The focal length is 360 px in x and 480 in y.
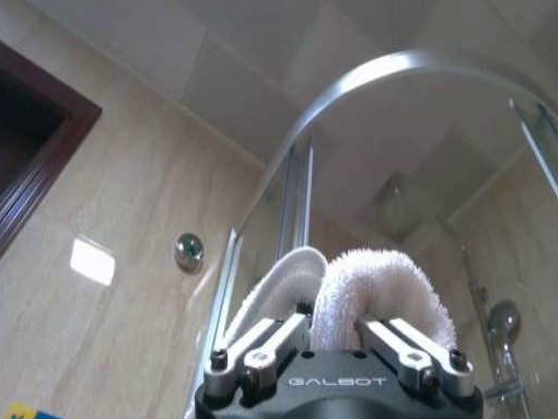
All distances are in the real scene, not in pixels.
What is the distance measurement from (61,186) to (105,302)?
0.295 metres

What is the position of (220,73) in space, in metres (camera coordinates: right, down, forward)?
(-0.215, -0.378, 1.324)

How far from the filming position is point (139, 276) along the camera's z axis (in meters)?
1.044

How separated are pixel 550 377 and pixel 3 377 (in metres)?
1.366

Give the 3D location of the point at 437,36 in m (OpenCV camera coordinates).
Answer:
(0.534, -0.439, 1.147)

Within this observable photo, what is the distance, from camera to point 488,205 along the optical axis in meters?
1.379

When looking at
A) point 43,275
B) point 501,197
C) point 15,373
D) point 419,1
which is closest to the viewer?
point 15,373

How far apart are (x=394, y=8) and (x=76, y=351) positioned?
1.160 m

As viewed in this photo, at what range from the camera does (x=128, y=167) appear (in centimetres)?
119.0

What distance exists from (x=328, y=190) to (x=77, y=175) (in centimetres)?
91.0

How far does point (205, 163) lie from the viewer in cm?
136.9

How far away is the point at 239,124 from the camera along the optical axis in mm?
1419

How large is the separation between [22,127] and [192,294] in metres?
0.657

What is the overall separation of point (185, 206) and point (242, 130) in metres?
0.346

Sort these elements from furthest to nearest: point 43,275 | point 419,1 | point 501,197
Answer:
1. point 501,197
2. point 419,1
3. point 43,275

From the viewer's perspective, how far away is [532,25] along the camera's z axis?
108.7 cm

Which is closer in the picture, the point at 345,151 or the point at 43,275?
the point at 43,275

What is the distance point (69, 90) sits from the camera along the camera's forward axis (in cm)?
119.5

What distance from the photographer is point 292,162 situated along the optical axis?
38.59 inches

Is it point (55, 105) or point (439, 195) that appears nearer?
point (55, 105)

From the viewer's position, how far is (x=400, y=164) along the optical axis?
1405 millimetres

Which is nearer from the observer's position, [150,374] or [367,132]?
[150,374]

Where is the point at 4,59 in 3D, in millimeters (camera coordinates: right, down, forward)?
(-832, -344, 1138)
